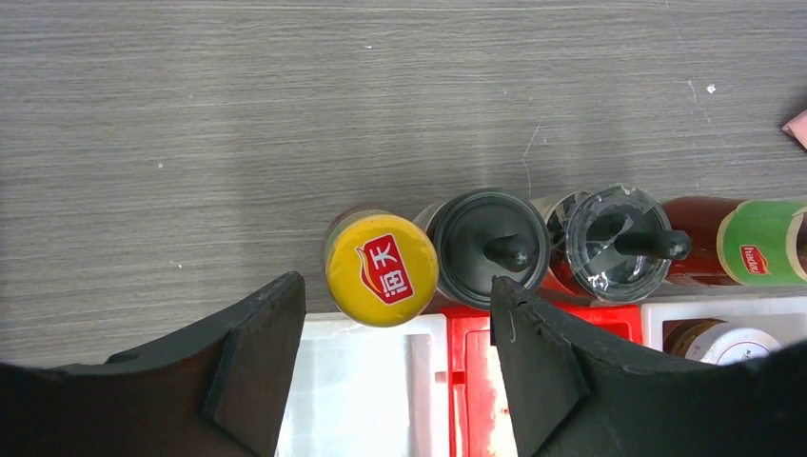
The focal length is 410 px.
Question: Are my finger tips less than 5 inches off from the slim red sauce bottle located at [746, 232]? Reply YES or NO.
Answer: NO

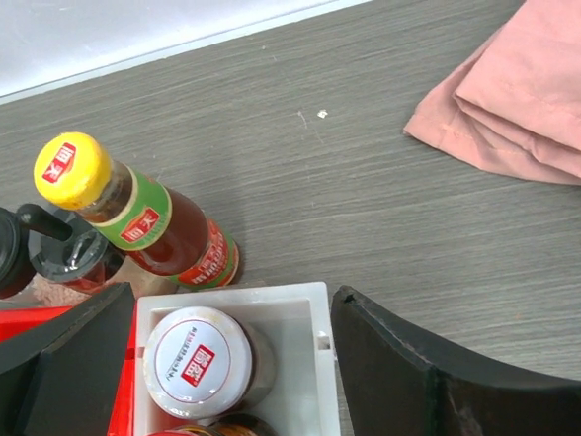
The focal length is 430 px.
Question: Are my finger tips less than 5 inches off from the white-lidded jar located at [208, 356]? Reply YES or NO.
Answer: YES

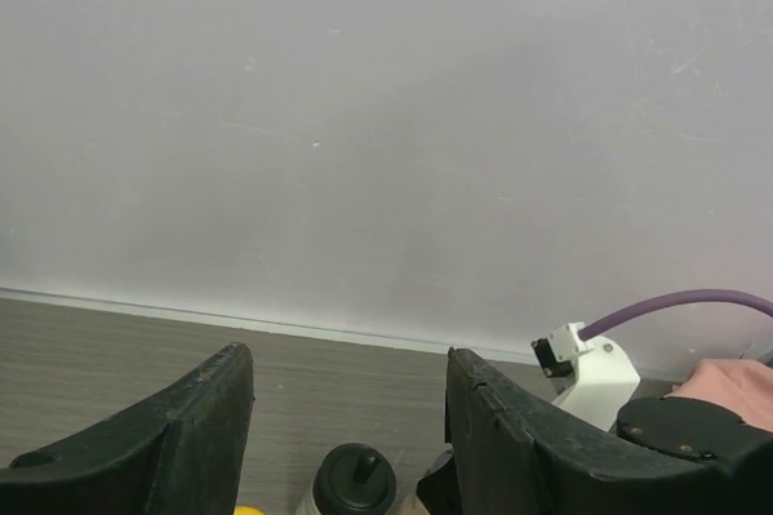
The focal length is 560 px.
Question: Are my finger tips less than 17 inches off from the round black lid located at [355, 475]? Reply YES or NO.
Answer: YES

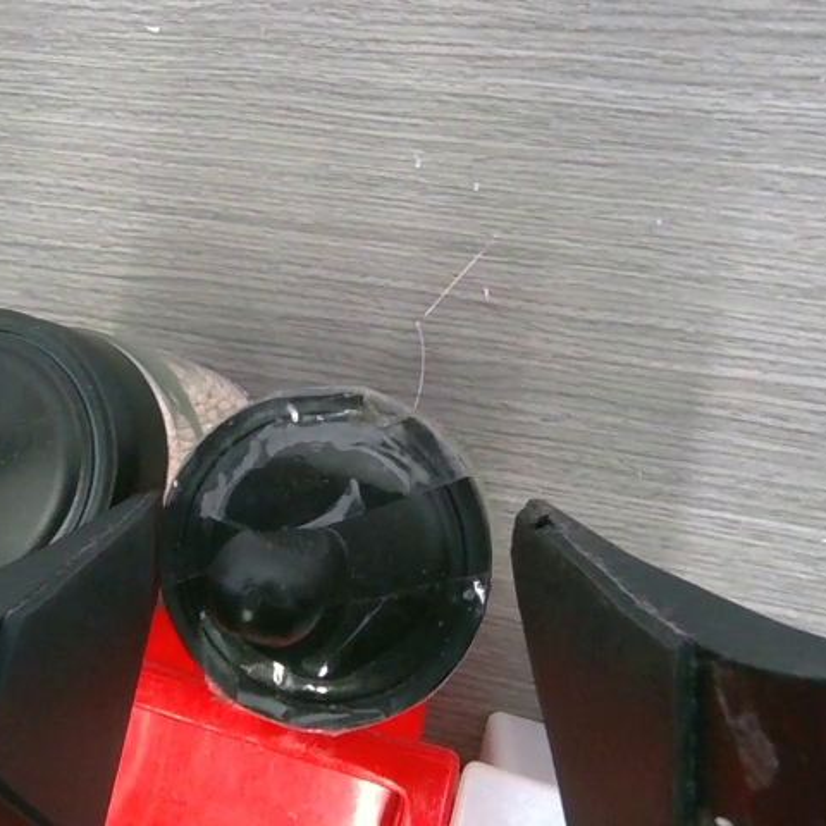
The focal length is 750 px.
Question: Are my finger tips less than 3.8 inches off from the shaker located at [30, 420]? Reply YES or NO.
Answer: YES

